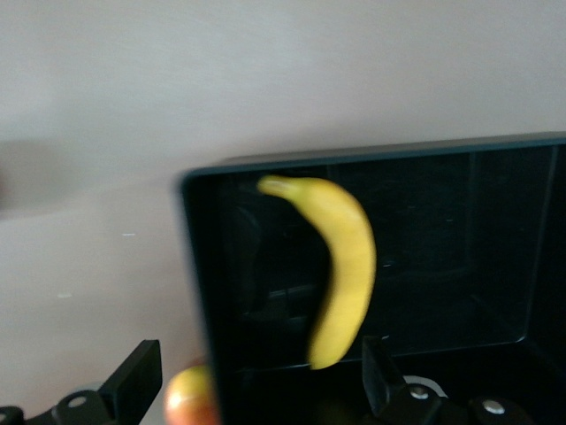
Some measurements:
To line the gripper up with the apple, it should move 78 millimetres left and 120 millimetres down.
Getting the fingertips onto the banana requires moving 49 millimetres right, 55 millimetres up and 111 millimetres forward.
Looking down the gripper's axis, the fingertips are behind the apple by 139 millimetres.
